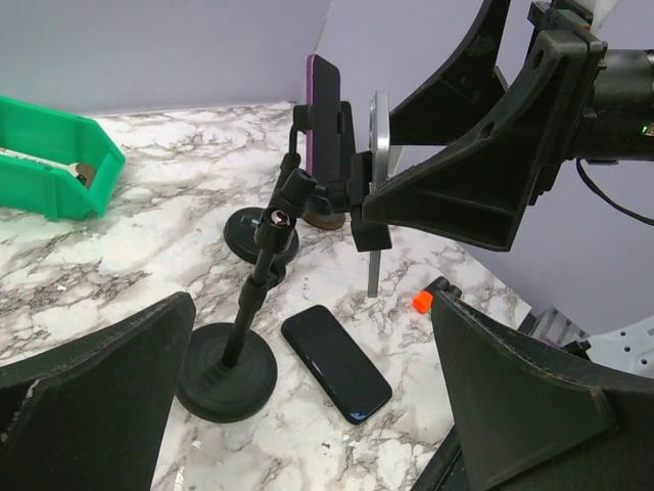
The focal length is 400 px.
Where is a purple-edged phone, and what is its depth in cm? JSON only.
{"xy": [323, 76], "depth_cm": 44.2}
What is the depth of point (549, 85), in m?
0.157
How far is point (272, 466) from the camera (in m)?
0.385
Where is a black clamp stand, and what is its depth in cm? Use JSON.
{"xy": [228, 378], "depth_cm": 41.1}
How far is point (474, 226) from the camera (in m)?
0.213
